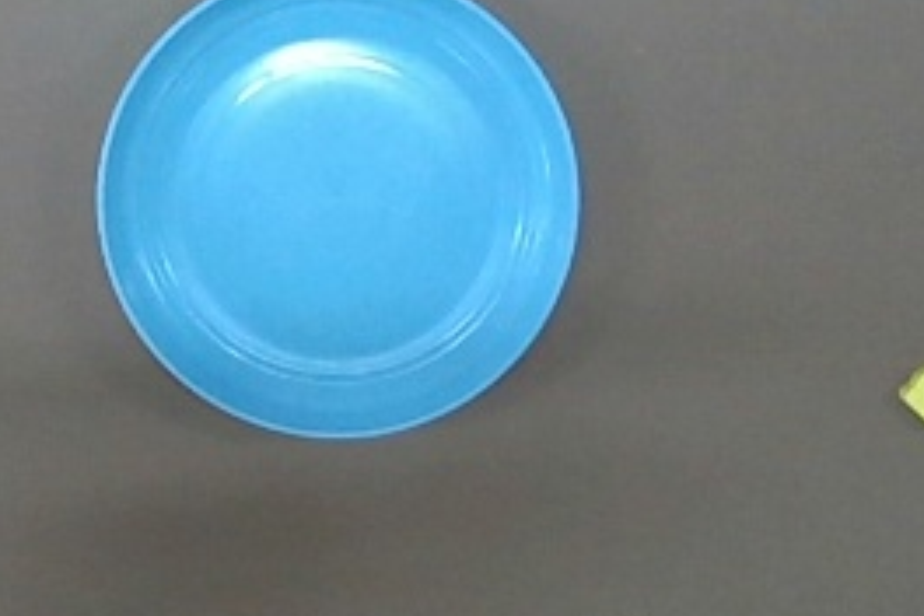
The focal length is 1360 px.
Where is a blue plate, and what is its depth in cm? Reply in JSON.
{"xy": [337, 162], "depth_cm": 57.4}
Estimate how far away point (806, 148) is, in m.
0.578
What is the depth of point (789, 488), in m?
0.587
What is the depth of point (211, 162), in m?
0.573
